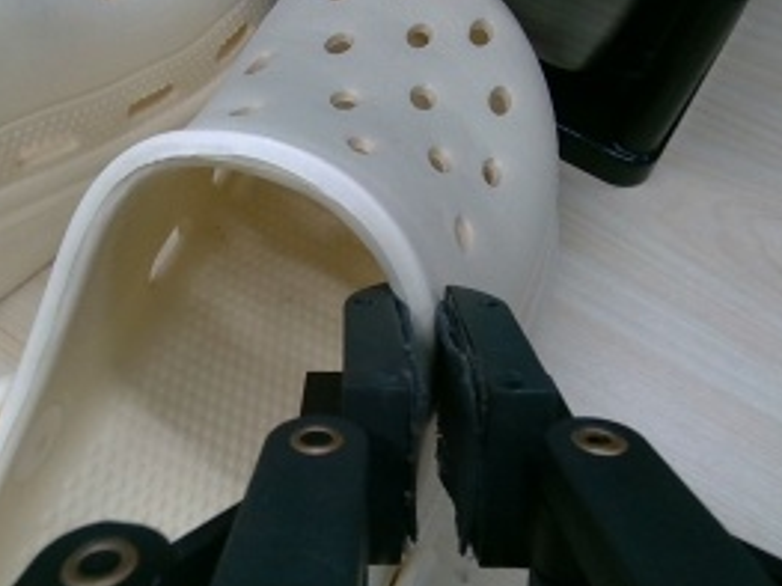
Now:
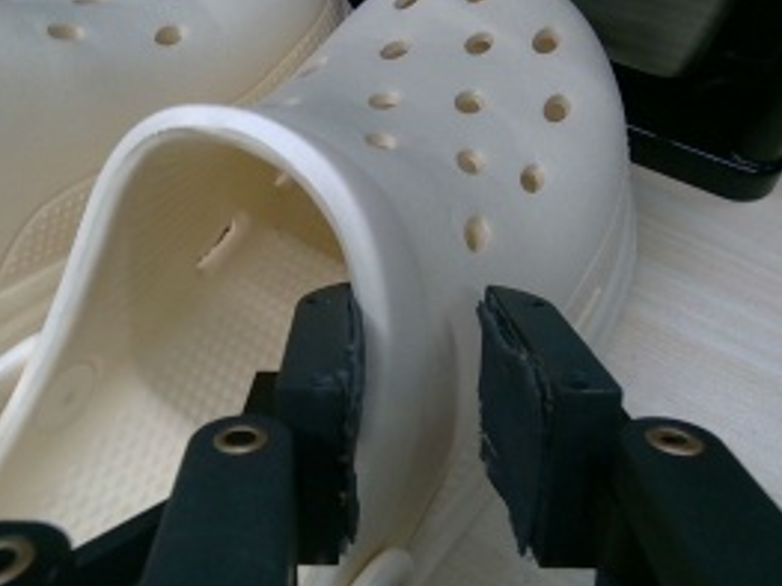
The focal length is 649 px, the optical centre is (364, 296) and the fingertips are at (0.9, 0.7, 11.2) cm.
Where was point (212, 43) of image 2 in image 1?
[151, 0]
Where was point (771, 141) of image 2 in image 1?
[648, 135]
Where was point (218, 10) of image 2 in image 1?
out of view
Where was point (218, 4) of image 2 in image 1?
out of view
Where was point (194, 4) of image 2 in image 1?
out of view
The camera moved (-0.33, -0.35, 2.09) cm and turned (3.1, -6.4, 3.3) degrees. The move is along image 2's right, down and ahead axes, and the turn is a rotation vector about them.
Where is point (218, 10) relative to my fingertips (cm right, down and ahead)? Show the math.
Match in image 1: out of view, so can't triangulate
Depth: about 18.9 cm
Right of the camera = (x - centre x) * depth / focal length = (218 - 364) * 18.9 / 649 = -4.3 cm
Down from the camera = (y - centre y) * depth / focal length = (10 - 296) * 18.9 / 649 = -8.3 cm
From the fingertips = (right, down, depth) - fingertips = (-4.3, -8.3, 18.9) - (0.9, 0.7, 11.2) = (-5.2, -9.0, 7.7) cm
If I closed now, would that point be between the fingertips? no
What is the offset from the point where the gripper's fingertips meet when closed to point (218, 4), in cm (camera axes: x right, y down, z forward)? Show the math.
Match in image 1: out of view, so can't triangulate
Depth: about 19.0 cm
Right of the camera = (x - centre x) * depth / focal length = (218 - 364) * 19.0 / 649 = -4.3 cm
Down from the camera = (y - centre y) * depth / focal length = (4 - 296) * 19.0 / 649 = -8.5 cm
From the fingertips = (right, down, depth) - fingertips = (-4.3, -8.5, 19.0) - (0.9, 0.7, 11.2) = (-5.2, -9.2, 7.8) cm
If I closed now, would that point be between the fingertips? no
